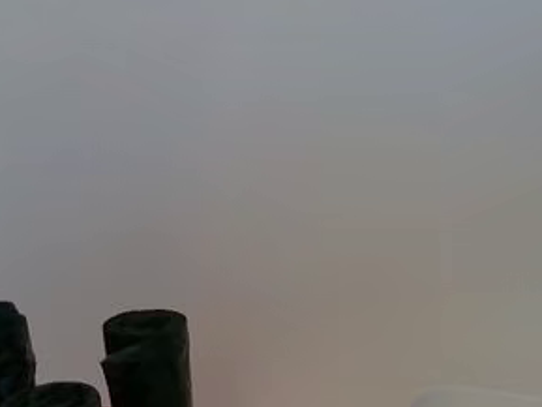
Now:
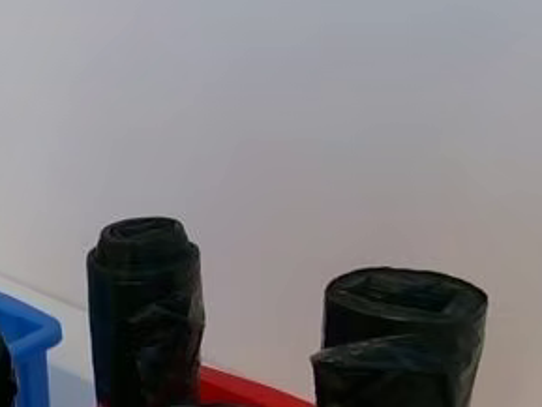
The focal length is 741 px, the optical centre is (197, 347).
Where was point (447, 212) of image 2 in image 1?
[178, 277]
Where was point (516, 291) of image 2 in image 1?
[227, 320]
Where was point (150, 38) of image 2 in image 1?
out of view
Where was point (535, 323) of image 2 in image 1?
[242, 338]
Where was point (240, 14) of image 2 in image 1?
[26, 163]
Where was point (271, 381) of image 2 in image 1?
out of view
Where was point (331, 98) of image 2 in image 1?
[94, 213]
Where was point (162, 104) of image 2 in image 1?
out of view
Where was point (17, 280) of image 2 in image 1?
out of view
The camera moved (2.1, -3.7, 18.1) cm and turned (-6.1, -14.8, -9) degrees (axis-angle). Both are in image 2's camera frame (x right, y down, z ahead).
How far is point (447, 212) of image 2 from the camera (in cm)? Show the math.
In image 1: (178, 277)
Lens distortion: small
Corrected for the turn = (178, 277) rotated by (6.1, 14.8, 9) degrees = (392, 206)
Shift in x = 392 - 447 = -55 px
Pixels from centre = 392 - 197 = 195 px
Depth = (focal length * move right - pixels from centre * move ahead) / shift = (741 * 2.1 - 195 * 18.1) / (-55) = (1556.1 - 3529.5) / (-55) = -1973.4 / (-55) = 35.9 cm
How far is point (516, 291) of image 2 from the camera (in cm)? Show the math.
In image 1: (227, 320)
Lens distortion: small
Corrected for the turn = (227, 320) rotated by (6.1, 14.8, 9) degrees = (436, 258)
Shift in x = 436 - 516 = -80 px
Pixels from centre = 436 - 197 = 239 px
Depth = (focal length * move right - pixels from centre * move ahead) / shift = (741 * 2.1 - 239 * 18.1) / (-80) = (1556.1 - 4325.9) / (-80) = -2769.8 / (-80) = 34.6 cm
